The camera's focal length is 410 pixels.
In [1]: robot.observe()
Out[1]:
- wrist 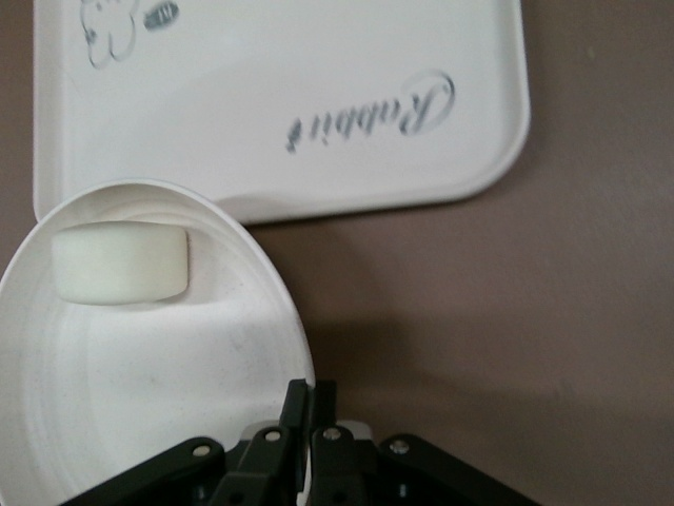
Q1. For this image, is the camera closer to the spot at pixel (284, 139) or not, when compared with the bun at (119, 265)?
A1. no

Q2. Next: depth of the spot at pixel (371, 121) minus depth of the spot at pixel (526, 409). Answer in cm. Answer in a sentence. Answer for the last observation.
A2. Along the viewing axis, the spot at pixel (371, 121) lies beyond the spot at pixel (526, 409) by 2.6 cm.

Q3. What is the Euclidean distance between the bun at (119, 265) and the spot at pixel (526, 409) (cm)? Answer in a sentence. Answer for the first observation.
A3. The Euclidean distance from the bun at (119, 265) to the spot at pixel (526, 409) measures 18.5 cm.

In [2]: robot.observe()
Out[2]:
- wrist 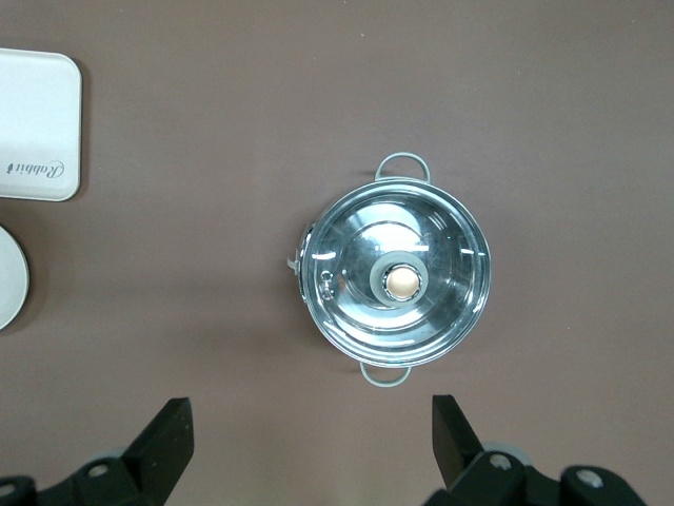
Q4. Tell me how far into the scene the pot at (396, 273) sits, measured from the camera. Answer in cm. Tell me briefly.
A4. The depth of the pot at (396, 273) is 47.9 cm.

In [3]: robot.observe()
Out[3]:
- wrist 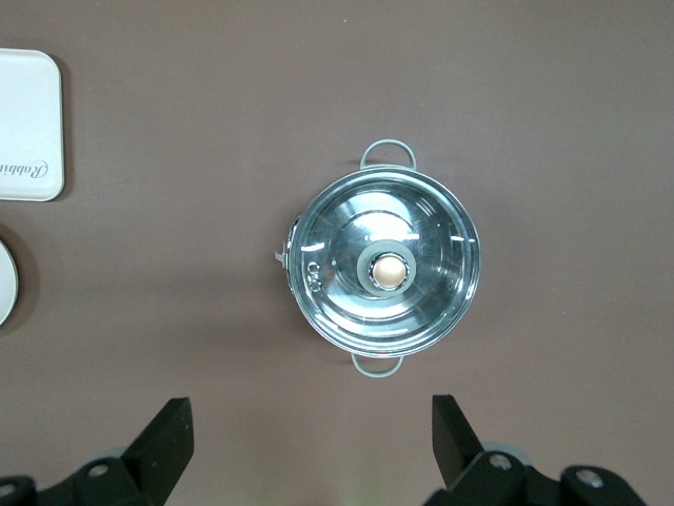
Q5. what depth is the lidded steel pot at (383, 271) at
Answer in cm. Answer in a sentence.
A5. Looking through the camera, the lidded steel pot at (383, 271) is about 47.0 cm away.

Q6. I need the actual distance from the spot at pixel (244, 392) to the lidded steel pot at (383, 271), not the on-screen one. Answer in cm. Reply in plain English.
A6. Straight-line distance, the spot at pixel (244, 392) to the lidded steel pot at (383, 271): 35.6 cm.

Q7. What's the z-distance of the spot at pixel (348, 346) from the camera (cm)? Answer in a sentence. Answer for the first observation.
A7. The distance between the lens and the spot at pixel (348, 346) is 19.8 cm.

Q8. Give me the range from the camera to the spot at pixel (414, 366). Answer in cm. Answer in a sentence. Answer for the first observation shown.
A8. From where the picture was taken, the spot at pixel (414, 366) is about 18.7 cm away.

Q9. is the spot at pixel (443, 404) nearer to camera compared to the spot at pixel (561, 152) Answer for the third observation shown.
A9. yes

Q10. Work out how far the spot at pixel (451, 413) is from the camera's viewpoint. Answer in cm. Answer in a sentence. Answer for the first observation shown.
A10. Along the camera's viewing axis, the spot at pixel (451, 413) is 18.0 cm out.

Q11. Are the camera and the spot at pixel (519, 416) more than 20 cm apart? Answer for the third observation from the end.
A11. no

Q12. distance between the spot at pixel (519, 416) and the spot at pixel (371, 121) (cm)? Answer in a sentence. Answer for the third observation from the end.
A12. A string stretched from the spot at pixel (519, 416) to the spot at pixel (371, 121) would measure 14.8 cm.

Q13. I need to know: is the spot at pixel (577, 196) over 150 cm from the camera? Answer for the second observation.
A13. no

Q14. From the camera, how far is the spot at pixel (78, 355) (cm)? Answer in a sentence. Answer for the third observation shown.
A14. In camera coordinates, the spot at pixel (78, 355) has a depth of 66.1 cm.

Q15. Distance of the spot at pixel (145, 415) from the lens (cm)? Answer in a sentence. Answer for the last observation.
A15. The distance between the camera and the spot at pixel (145, 415) comes out to 67.4 cm.

